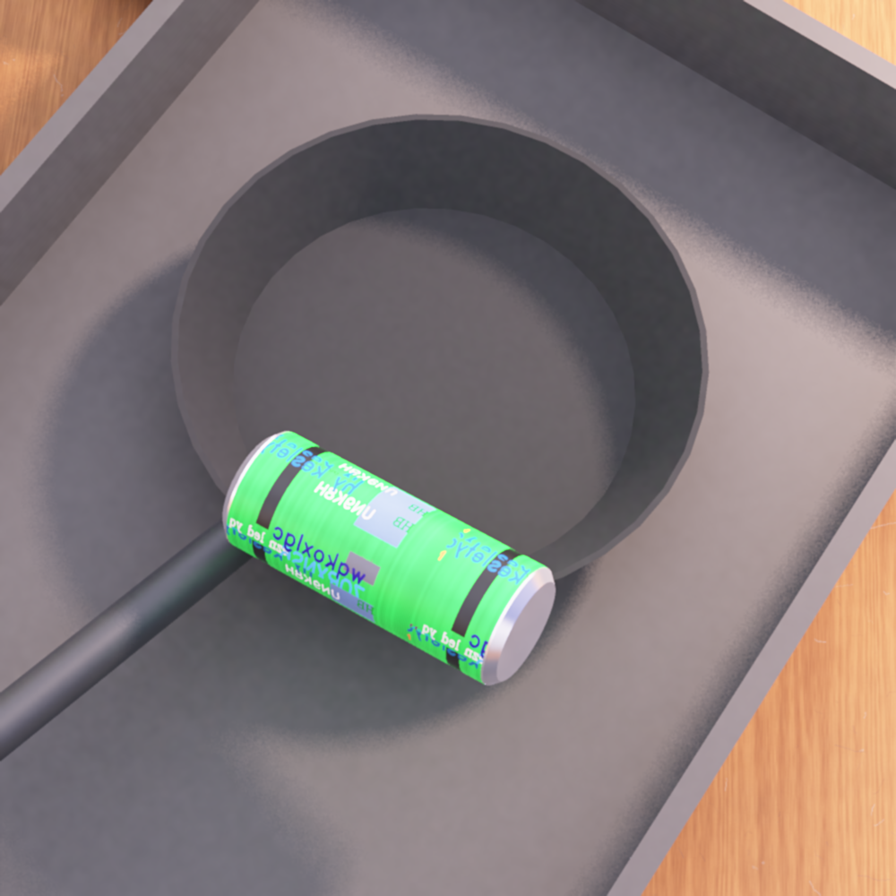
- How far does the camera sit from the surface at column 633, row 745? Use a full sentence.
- The distance between the lens and the surface at column 633, row 745 is 102.0 cm.
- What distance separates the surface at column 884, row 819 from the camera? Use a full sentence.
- The distance between the lens and the surface at column 884, row 819 is 101.9 cm.
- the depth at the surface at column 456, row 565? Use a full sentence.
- The surface at column 456, row 565 has a depth from the camera of 92.6 cm.
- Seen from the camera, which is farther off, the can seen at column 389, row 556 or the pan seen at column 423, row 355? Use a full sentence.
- Ranking the can seen at column 389, row 556 and the pan seen at column 423, row 355 by depth, the farther comes out as the pan.
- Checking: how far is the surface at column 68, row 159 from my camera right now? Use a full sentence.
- Relative to the camera, the surface at column 68, row 159 sits at a depth of 105.5 cm.
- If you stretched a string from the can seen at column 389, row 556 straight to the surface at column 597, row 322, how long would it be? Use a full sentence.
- The 3D distance between the can seen at column 389, row 556 and the surface at column 597, row 322 comes to 21.6 cm.
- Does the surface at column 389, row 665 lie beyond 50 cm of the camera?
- yes
